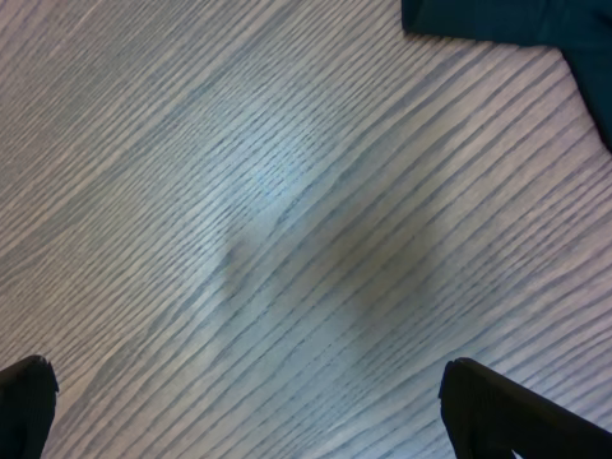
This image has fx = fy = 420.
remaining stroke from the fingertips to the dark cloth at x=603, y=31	6.3 inches.
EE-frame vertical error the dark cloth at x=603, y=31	Up 3.0 inches.
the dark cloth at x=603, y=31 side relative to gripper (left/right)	Right.
